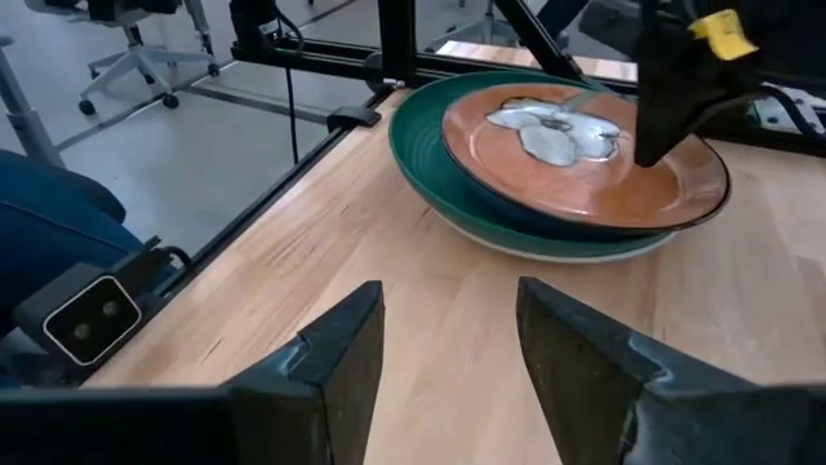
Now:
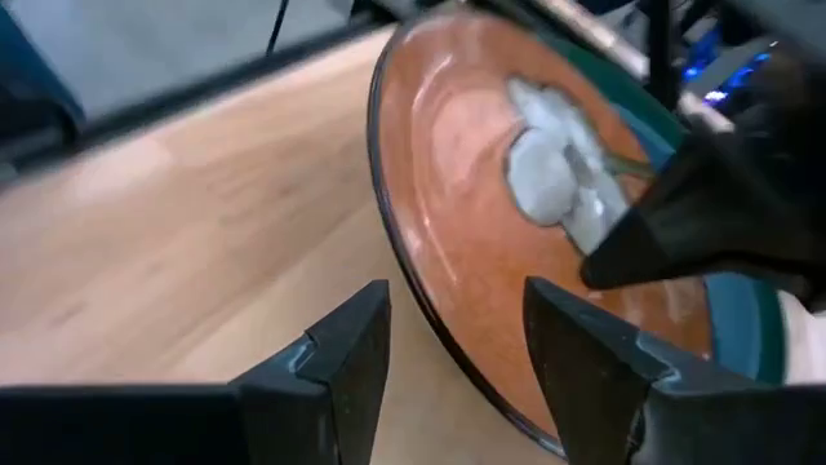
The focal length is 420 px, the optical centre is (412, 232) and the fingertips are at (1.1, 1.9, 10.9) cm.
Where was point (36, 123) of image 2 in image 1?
[169, 266]
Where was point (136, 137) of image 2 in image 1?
[221, 254]
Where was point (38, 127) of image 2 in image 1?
[173, 267]
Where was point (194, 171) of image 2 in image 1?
[257, 259]
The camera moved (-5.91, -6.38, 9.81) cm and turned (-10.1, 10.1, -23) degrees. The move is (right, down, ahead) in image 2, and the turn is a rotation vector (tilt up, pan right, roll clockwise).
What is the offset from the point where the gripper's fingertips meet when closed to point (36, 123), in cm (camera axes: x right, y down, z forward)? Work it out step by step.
Same point in image 1: (169, 266)
Lens distortion: small
Corrected for the turn = (169, 266) rotated by (10.1, -10.1, 23) degrees = (75, 63)
Parallax in y = 63 - 123 = -60 px
Pixels from centre = 63 - 232 = -169 px
Depth = (focal length · move down - pixels from centre · move ahead) / parallax = (420 · (-6.38) - (-169) · 9.81) / (-60) = (-2679.6 - (-1657.89)) / (-60) = -1021.71 / (-60) = 17.0 cm
Right of the camera ≈ -15.4 cm
Down from the camera ≈ -4.5 cm
From the fingertips = (right, down, depth) - fingertips = (-15.4, -4.5, 17.0) - (1.1, 1.9, 10.9) = (-16.5, -6.4, 6.1) cm
Would closing now pinch that exact spot? no
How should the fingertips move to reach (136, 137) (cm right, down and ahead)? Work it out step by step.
Same point in image 1: (221, 254)
Lens distortion: small
Corrected for the turn = (221, 254) rotated by (10.1, -10.1, 23) degrees = (142, 77)
Parallax in y = 77 - 137 = -60 px
Pixels from centre = 77 - 232 = -155 px
Depth = (focal length · move down - pixels from centre · move ahead) / parallax = (420 · (-6.38) - (-155) · 9.81) / (-60) = (-2679.6 - (-1520.55)) / (-60) = -1159.05 / (-60) = 19.3 cm
Right of the camera = (x - centre x) · depth / focal length = (136 - 412) · 19.3 / 420 = -12.7 cm
Down from the camera = (y - centre y) · depth / focal length = (137 - 232) · 19.3 / 420 = -4.4 cm
From the fingertips = (right, down, depth) - fingertips = (-12.7, -4.4, 19.3) - (1.1, 1.9, 10.9) = (-13.8, -6.3, 8.4) cm
Would closing now pinch that exact spot? no
